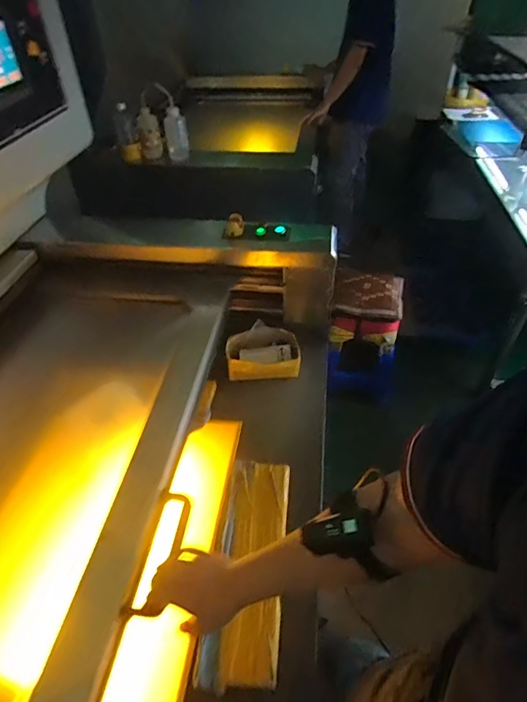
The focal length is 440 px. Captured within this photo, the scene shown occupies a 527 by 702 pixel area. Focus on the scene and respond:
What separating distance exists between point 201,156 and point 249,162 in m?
0.189

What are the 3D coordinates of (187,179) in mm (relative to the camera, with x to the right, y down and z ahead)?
(-314, -708, 1808)

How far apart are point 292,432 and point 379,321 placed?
33.23 inches

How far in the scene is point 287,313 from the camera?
1.286m

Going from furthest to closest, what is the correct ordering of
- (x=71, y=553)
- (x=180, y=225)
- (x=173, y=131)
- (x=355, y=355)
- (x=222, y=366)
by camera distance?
(x=355, y=355) → (x=173, y=131) → (x=180, y=225) → (x=222, y=366) → (x=71, y=553)

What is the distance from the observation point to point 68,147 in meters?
1.187

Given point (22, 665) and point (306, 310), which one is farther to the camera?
point (306, 310)

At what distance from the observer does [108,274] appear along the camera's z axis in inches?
48.61

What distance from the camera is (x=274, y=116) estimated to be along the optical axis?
96.67 inches

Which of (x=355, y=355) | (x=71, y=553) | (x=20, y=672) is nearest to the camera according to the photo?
(x=20, y=672)

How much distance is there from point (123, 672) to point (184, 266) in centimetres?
97.7

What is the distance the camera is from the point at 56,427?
3.269ft

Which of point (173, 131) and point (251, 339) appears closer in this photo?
point (251, 339)

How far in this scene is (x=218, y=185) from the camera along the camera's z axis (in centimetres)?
183.4

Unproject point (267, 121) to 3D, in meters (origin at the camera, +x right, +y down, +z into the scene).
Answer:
(0.023, -1.325, 2.534)

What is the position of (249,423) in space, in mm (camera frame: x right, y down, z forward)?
(-37, 198, 1198)

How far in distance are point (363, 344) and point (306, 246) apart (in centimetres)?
73.3

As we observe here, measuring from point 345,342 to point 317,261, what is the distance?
2.757ft

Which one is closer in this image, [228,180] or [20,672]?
[20,672]

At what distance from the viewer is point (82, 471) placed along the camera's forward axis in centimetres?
98.3

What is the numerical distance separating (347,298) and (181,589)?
1.398m

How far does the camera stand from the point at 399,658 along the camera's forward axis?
595 millimetres

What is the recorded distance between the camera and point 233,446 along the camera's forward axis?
42.00 inches
